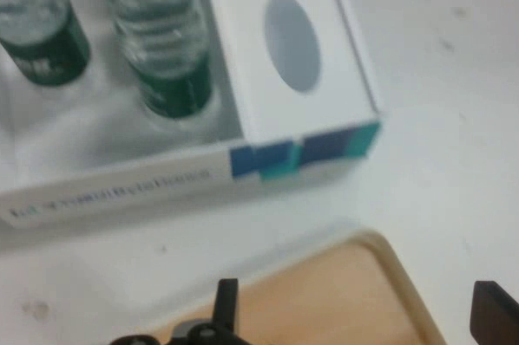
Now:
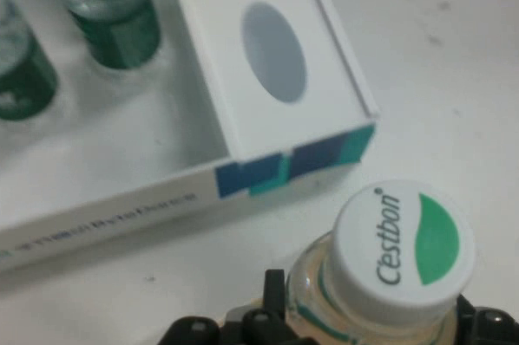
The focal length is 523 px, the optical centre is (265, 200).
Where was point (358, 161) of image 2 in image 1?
[364, 156]
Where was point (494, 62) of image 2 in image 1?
[505, 71]
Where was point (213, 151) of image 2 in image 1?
[229, 133]
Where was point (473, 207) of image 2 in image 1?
[469, 207]
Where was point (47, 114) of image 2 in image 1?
[78, 84]
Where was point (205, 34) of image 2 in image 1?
[231, 22]
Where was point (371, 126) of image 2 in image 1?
[378, 121]
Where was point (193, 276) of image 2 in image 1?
[201, 247]
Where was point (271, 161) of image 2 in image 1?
[282, 146]
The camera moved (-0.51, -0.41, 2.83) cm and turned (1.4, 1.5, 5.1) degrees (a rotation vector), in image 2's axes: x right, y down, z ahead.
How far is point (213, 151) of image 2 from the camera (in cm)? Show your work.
In image 1: (229, 133)
Lens distortion: small
Corrected for the turn = (229, 133) rotated by (-1.4, -1.5, -5.1) degrees = (210, 150)
Shift in x = 210 − 213 = -3 px, too small to triangulate
Estimated depth ≈ 42.8 cm
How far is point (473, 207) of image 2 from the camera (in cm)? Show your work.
In image 1: (469, 207)
Lens distortion: small
Corrected for the turn = (469, 207) rotated by (-1.4, -1.5, -5.1) degrees = (454, 202)
Shift in x = 454 − 473 = -19 px
Pixels from centre = 454 − 265 = 189 px
Depth = (focal length × move right − pixels from centre × move ahead) / shift = (523 × (-0.51) − 189 × 2.83) / (-19) = (-266.73 − 534.87) / (-19) = -801.6 / (-19) = 42.2 cm
